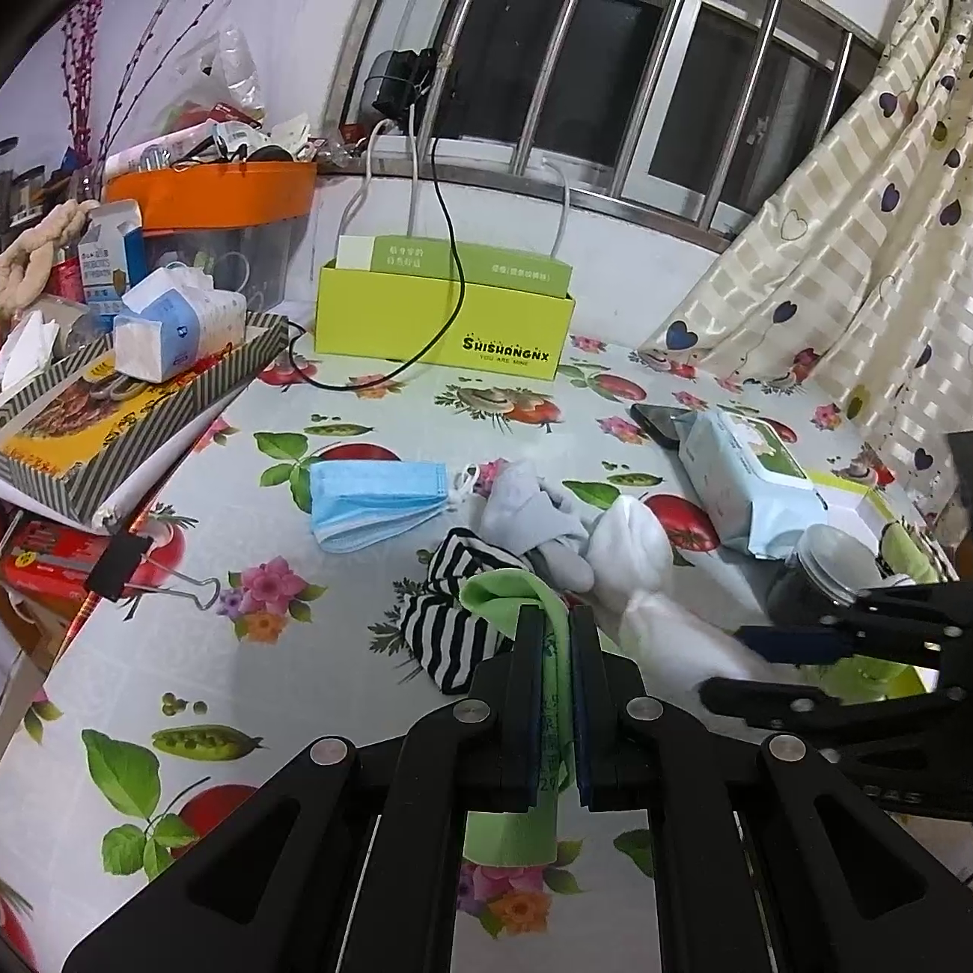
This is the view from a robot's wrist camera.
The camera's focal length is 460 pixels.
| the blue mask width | 4.4 centimetres |
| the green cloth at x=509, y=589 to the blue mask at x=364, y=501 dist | 14.2 centimetres |
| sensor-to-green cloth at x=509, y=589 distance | 14.1 centimetres |
